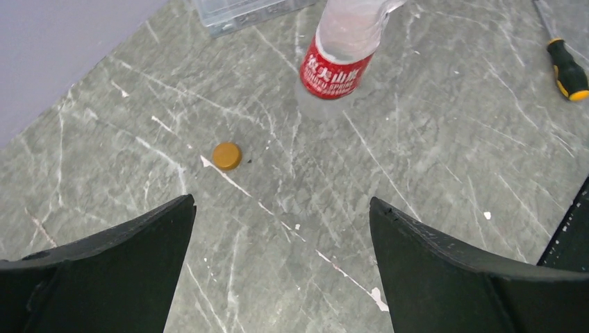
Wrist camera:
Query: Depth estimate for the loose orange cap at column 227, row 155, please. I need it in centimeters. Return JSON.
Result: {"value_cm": 42.7}
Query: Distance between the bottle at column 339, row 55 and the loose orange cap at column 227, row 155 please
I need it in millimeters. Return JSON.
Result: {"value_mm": 244}
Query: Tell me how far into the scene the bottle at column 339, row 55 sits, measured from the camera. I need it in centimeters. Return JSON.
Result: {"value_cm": 23.2}
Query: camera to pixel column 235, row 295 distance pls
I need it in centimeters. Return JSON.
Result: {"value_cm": 37.4}
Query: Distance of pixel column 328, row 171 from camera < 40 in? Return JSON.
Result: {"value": true}
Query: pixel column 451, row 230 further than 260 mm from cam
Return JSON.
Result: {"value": true}
